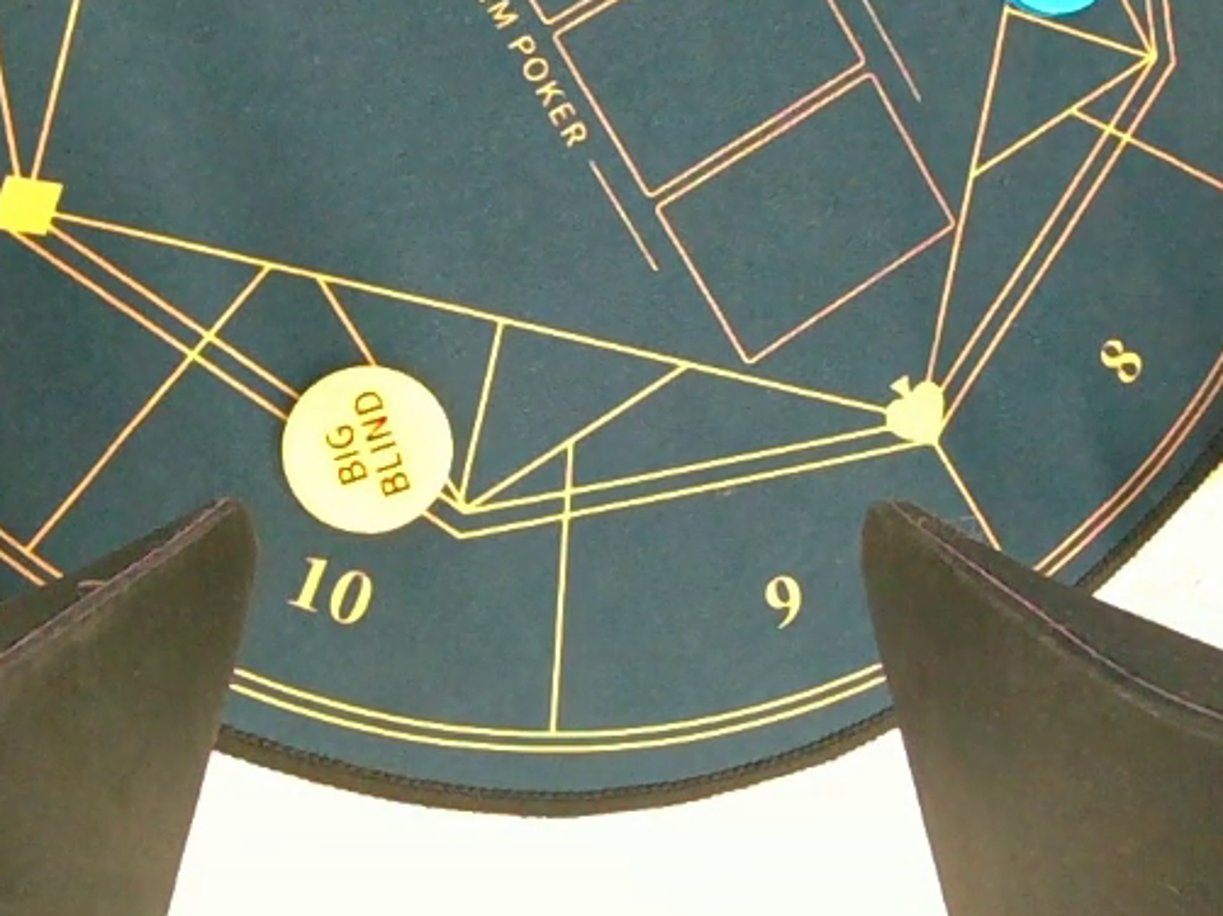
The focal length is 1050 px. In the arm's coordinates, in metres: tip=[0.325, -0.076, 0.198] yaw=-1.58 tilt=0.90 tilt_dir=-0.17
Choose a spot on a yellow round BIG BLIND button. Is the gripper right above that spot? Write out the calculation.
Yellow round BIG BLIND button: pixel (369, 427)
Going straight down, the gripper lands at: (459, 445)
Error right in the image ≈ -0.028 m
Error up in the image ≈ 0.006 m
Image right, in the arm's axes = (cos(yaw), sin(yaw)) = (cos(-1.58), sin(-1.58)) = (-0.009, -1.000)
Image up, in the arm's axes = (-sin(yaw), cos(yaw)) = (1.000, -0.009)
Move = error right × image right + error up × image up = -0.028 × (-0.009, -1.000) + 0.006 × (1.000, -0.009) = (0.006, 0.028) m
New position = tip + move = (0.325, -0.076) + (0.006, 0.028) = (0.331, -0.048) m
Length of the move = √(0.006² + 0.028²) = 0.029 m
Lined up (within 0.02 m)? 0.029 ≥ 0.02, so no
